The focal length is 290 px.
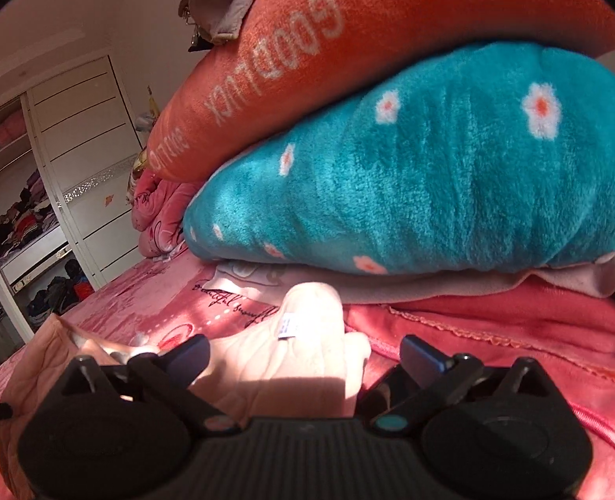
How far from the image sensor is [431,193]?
145 millimetres

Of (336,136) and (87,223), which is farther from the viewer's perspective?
(87,223)

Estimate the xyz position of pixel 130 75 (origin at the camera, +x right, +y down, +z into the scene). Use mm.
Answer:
(-1341, -1366, 1658)

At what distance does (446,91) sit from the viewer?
0.411ft

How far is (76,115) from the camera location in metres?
1.616

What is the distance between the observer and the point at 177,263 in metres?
0.777

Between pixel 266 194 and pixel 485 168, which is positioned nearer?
pixel 485 168

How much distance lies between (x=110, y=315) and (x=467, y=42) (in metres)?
0.792

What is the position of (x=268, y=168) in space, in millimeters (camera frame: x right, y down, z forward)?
(-36, -75, 261)

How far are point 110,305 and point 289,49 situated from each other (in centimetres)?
81.4

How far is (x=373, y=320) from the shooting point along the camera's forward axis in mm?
262

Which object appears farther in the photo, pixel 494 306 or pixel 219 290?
pixel 219 290

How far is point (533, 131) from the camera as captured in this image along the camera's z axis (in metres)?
0.096

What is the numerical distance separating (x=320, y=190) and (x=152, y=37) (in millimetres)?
1915

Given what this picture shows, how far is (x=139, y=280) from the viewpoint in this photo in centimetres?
82.8

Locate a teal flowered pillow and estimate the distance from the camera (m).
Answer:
(426, 170), 0.141 m

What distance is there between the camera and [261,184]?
269 millimetres

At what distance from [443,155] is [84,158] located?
2489 millimetres
